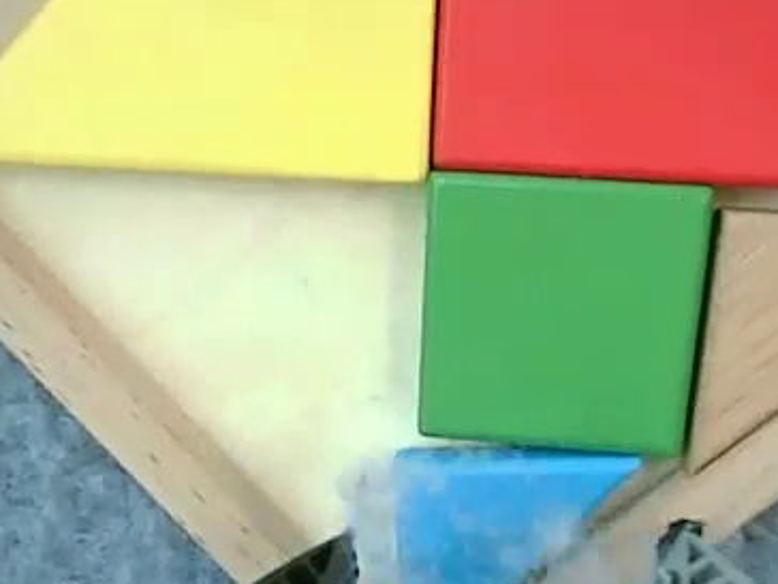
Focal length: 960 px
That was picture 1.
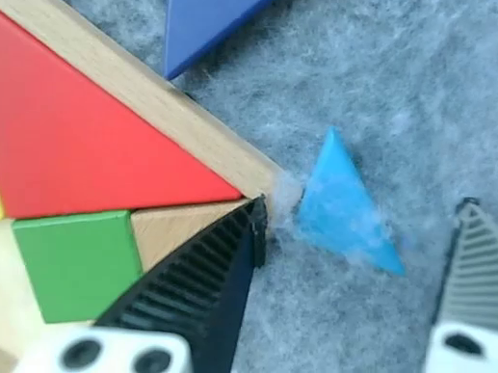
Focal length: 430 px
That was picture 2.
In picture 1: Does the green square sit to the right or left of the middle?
right
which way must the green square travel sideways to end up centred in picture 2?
right
